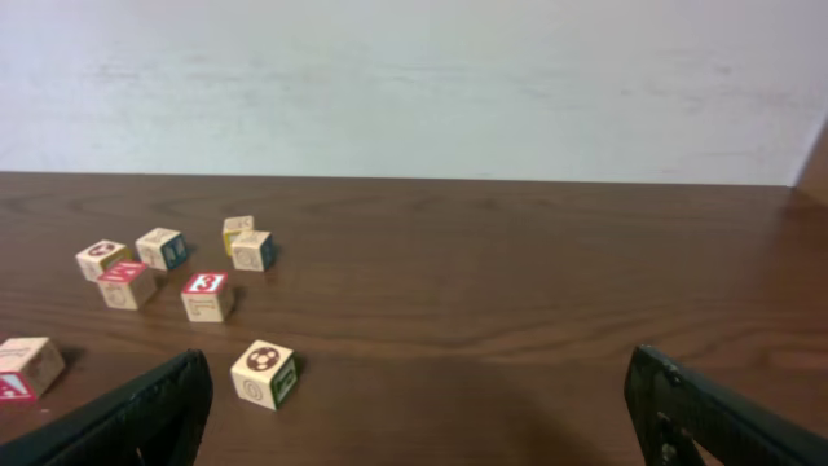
Turning the picture a quarter turn counterclockwise, is the soccer-ball block @ (x=263, y=373) then above or below the football block @ (x=32, y=364)? Return JSON.
Answer: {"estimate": "above"}
Would shoving the football block @ (x=32, y=364) leftward bring it closer to the middle of the picture? Return JSON.
Answer: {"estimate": "no"}
Fill the blank with right or left so the sentence is correct for the camera view: 'The gripper is not to the ___ of the soccer-ball block @ (x=263, y=373).'
Return JSON.
Answer: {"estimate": "left"}
